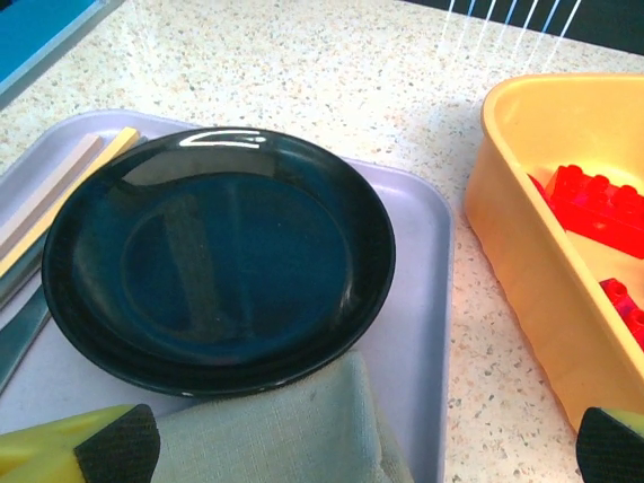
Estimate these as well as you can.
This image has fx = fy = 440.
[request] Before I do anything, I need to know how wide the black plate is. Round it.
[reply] 0.15 meters.
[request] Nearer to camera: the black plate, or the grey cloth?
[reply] The grey cloth.
